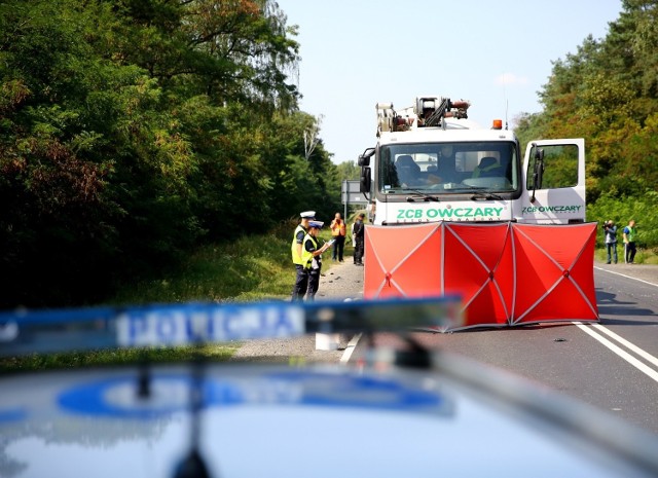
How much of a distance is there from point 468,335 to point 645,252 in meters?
38.2

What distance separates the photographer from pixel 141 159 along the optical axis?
24391 mm

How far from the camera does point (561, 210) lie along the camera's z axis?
16.7m

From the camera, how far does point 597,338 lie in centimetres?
1361

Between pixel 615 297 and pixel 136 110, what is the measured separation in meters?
12.7

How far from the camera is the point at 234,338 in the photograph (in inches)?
78.3

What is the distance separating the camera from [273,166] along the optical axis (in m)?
61.7

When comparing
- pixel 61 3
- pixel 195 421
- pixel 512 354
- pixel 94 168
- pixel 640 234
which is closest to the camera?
pixel 195 421

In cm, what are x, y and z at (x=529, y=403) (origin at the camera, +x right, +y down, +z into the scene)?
(36, 29, 175)

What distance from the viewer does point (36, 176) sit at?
16078 mm

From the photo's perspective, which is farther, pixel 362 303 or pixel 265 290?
pixel 265 290

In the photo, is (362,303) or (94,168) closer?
(362,303)

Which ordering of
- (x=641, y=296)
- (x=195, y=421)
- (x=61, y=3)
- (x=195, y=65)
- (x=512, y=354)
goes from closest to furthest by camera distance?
1. (x=195, y=421)
2. (x=512, y=354)
3. (x=641, y=296)
4. (x=61, y=3)
5. (x=195, y=65)

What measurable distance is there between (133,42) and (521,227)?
2017 cm

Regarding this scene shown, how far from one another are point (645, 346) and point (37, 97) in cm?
1213

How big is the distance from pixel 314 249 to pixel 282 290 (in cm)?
776

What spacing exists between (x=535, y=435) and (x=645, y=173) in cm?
6414

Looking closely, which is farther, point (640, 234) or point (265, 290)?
point (640, 234)

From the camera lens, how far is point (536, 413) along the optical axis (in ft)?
5.67

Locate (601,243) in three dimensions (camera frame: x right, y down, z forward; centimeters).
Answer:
(1712, 26, 6153)

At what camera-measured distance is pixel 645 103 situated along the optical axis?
71.6m

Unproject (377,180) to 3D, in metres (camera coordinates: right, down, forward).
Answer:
(0.82, -0.98, 16.42)

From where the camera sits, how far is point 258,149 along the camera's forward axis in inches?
1945
